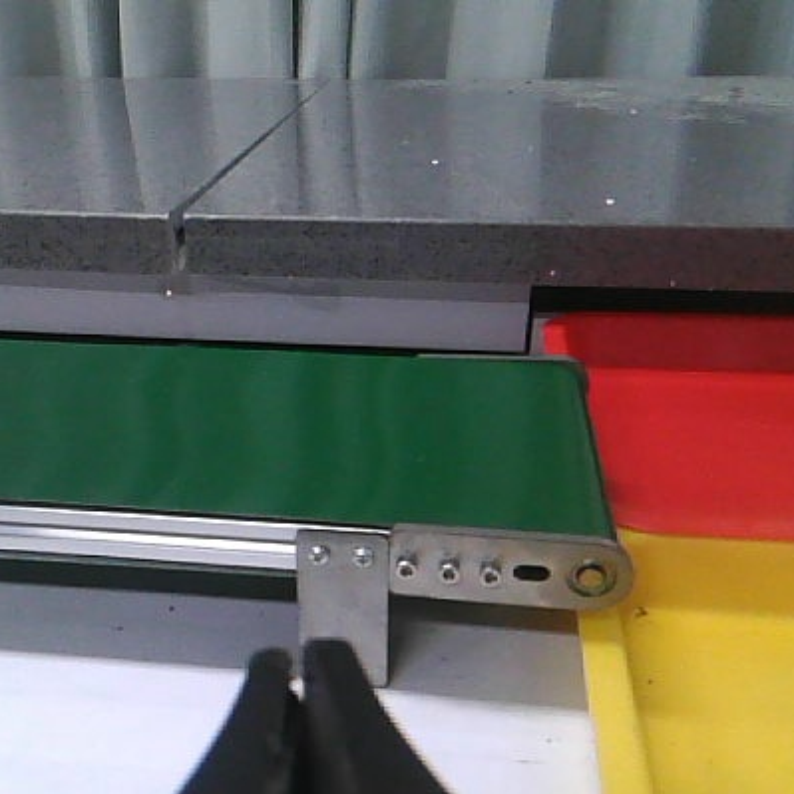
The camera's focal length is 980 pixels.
Holding the gripper still, which way must the bare long green belt at (432,476) be shifted, right or left as the camera sees it, to end up at the gripper?
A: right B: left
Answer:
B
Which direction in the picture, right or left, would the bare long green belt at (432,476) travel if it were pushed directly away from the gripper?
A: right B: left
Answer:
A
